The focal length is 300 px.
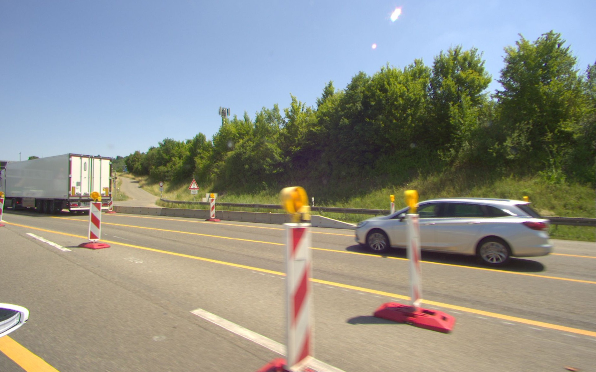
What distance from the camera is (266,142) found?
33824 millimetres

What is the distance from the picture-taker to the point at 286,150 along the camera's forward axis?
32.3 metres

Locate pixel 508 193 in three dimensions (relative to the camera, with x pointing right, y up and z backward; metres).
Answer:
(11.73, -0.09, -16.99)

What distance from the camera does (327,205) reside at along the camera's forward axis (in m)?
23.3

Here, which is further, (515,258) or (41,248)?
(41,248)

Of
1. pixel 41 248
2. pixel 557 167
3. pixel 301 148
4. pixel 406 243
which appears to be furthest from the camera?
pixel 301 148

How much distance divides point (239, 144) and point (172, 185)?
3610cm

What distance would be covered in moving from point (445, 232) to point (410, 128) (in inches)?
706

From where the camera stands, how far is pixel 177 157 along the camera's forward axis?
74265 millimetres

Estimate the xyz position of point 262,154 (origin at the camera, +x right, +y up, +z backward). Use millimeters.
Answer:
(-3997, 3962, -33731)

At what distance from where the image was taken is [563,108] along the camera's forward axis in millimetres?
18715

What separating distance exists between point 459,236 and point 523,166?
52.1 feet

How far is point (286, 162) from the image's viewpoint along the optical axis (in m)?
31.0

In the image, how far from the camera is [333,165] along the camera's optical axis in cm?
2786

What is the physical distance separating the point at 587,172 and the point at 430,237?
1494 cm

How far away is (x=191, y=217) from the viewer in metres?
19.6

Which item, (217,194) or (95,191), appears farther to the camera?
(217,194)

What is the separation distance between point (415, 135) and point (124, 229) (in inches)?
870

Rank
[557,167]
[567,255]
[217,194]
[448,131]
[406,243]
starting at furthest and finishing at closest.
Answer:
[217,194], [448,131], [557,167], [406,243], [567,255]

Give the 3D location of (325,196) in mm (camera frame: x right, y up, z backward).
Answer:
(2211, -383, -24787)

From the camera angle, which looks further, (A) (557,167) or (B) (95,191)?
(B) (95,191)

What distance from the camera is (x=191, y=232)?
39.6 ft

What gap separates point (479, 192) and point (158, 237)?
17.4 metres
